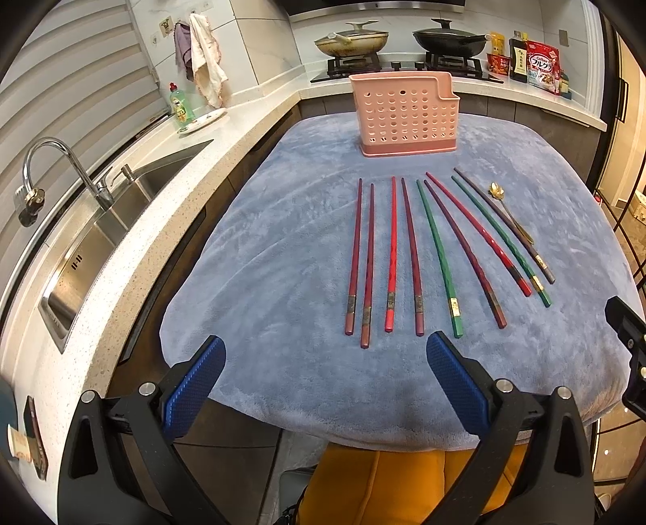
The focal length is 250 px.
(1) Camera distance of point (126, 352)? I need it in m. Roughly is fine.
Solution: About 0.24m
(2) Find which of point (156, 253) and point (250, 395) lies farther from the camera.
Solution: Point (156, 253)
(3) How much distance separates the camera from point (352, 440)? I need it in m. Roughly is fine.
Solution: About 0.17m
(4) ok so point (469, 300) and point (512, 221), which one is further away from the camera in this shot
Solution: Point (512, 221)
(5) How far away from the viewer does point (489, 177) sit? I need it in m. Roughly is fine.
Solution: About 0.32m
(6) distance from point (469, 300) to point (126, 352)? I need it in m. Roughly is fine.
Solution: About 0.42m
